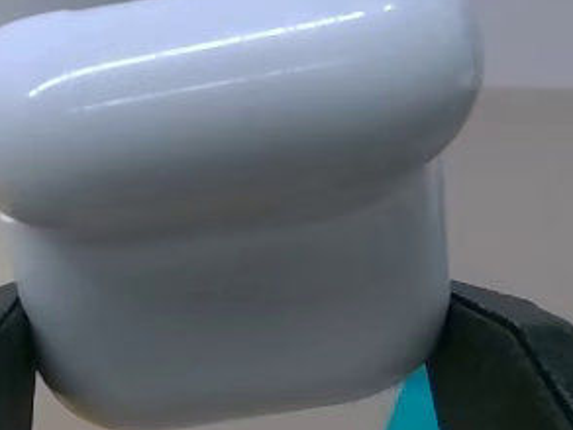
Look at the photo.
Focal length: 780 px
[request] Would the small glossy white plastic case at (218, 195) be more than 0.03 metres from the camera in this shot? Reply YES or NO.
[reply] YES
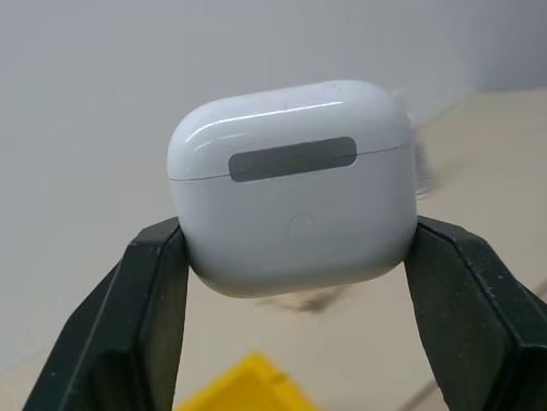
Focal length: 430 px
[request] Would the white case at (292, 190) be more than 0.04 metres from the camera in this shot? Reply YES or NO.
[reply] YES
